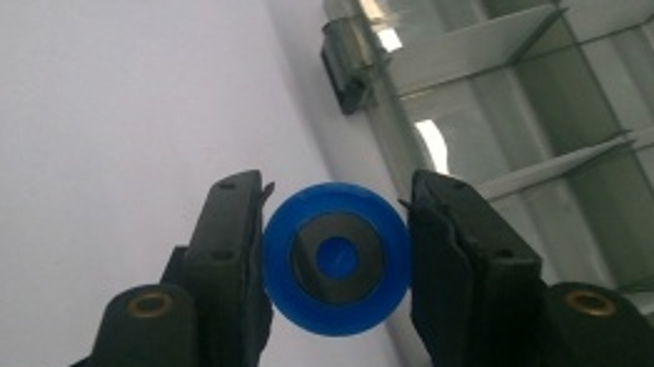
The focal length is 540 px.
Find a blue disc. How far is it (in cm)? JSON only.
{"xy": [335, 235], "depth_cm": 9.2}
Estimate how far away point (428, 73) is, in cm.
19.8
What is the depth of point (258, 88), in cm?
21.1
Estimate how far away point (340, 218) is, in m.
0.092
